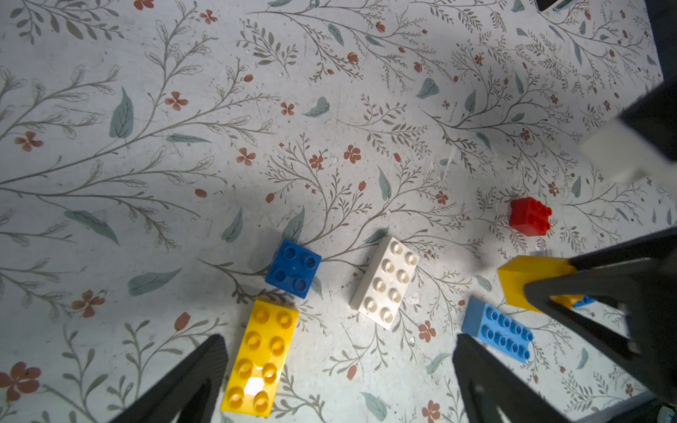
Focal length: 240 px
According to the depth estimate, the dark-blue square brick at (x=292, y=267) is 0.172 meters from the camera.
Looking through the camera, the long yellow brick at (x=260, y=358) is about 0.160 meters away.
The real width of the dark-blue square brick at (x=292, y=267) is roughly 0.032 meters.
